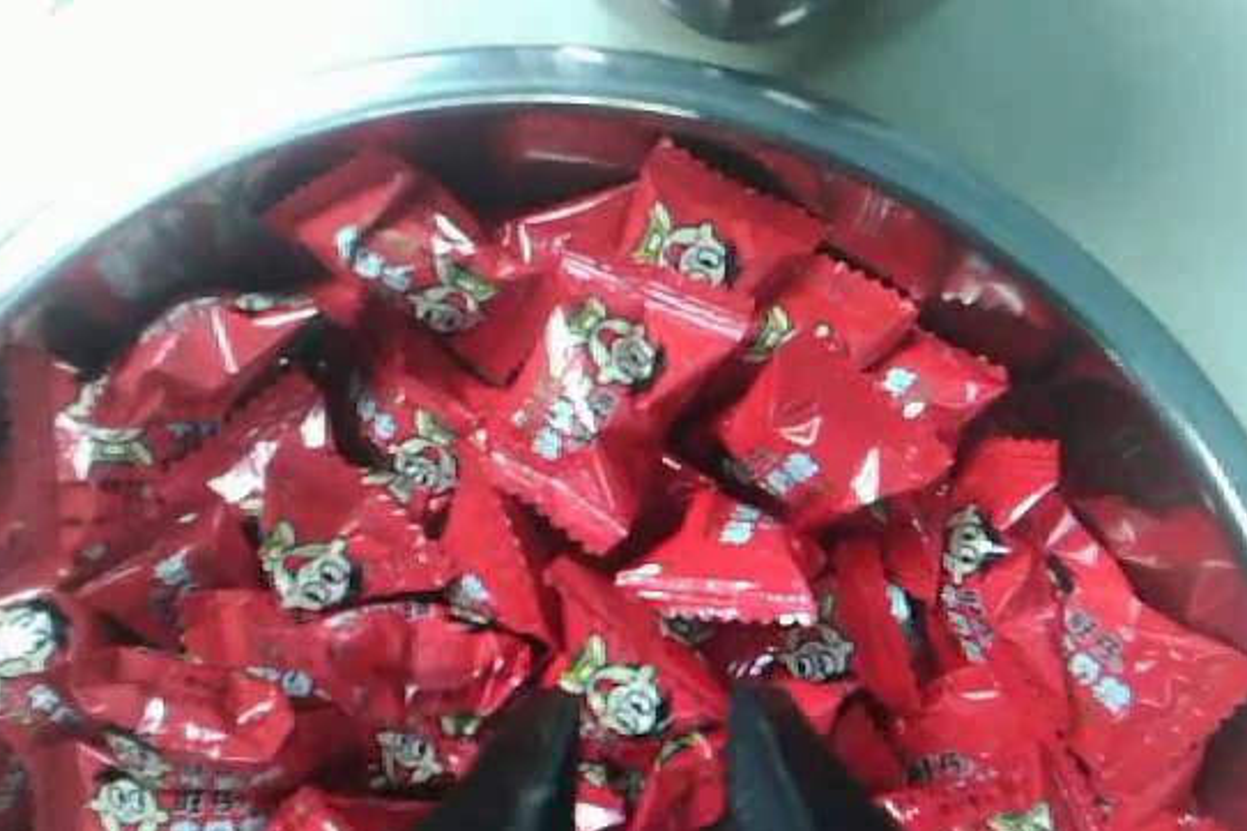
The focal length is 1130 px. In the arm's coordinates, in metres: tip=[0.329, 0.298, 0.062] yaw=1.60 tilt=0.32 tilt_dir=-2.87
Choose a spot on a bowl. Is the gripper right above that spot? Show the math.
Bowl: at (521, 127)
Spot straight below the gripper: (671, 682)
Error right in the picture ≈ -0.025 m
Error up in the picture ≈ 0.079 m
Picture right, in the arm's axes = (cos(yaw), sin(yaw)) = (cos(1.60), sin(1.60)) = (-0.029, 1.000)
Picture up, in the arm's axes = (-sin(yaw), cos(yaw)) = (-1.000, -0.029)
Move = error right × picture right + error up × picture up = -0.025 × (-0.029, 1.000) + 0.079 × (-1.000, -0.029) = (-0.078, -0.027) m
New position = tip + move = (0.329, 0.298) + (-0.078, -0.027) = (0.251, 0.271) m
Length of the move = √((-0.078)² + (-0.027)²) = 0.083 m
Lined up (within 0.02 m)? 0.083 ≥ 0.02, so no
